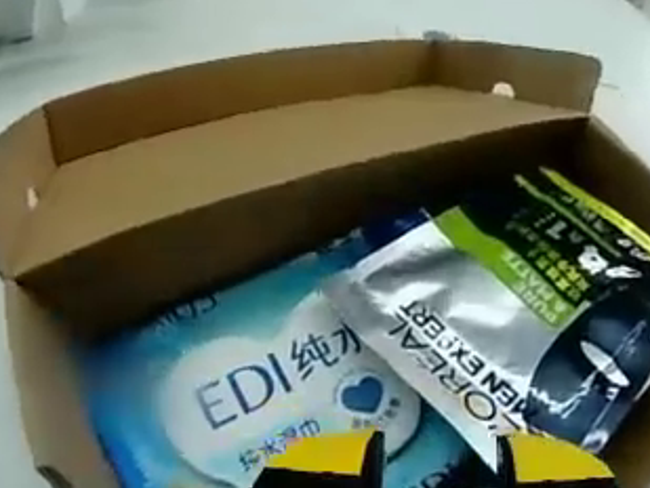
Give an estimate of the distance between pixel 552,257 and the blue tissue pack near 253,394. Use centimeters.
14.0
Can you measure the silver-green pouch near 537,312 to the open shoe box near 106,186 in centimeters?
19.6
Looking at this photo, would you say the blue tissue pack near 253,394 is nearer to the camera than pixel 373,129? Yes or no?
Yes.
